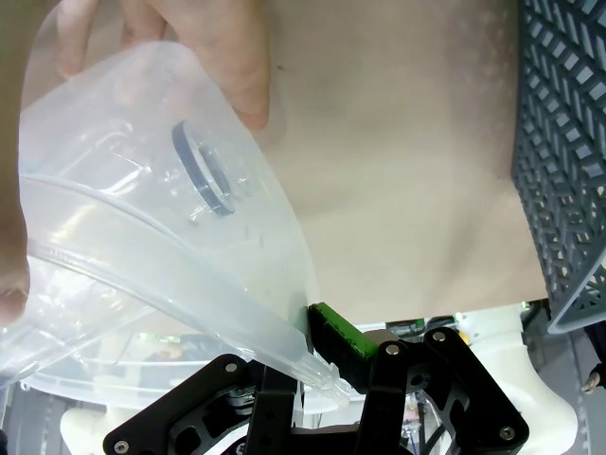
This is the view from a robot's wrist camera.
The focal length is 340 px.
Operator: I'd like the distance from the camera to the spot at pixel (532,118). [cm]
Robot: 16.7 cm
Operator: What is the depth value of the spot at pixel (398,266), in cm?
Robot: 34.2 cm
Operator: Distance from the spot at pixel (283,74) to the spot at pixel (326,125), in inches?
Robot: 1.7 in
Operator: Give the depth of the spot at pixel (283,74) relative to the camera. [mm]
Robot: 180 mm
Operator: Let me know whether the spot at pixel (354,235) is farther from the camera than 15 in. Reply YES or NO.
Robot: NO
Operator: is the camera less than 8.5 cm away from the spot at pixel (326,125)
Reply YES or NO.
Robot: NO
